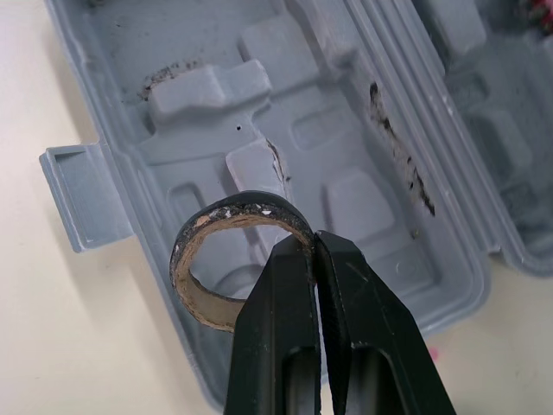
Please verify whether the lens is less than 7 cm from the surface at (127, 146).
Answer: no
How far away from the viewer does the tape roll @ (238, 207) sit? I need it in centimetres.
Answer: The tape roll @ (238, 207) is at a depth of 7.8 cm.
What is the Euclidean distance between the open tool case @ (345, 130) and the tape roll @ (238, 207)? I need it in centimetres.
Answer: Taking depth into account, the open tool case @ (345, 130) and the tape roll @ (238, 207) are 8.7 cm apart.
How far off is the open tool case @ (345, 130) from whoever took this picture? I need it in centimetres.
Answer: The open tool case @ (345, 130) lies at roughly 14.9 cm from the camera.
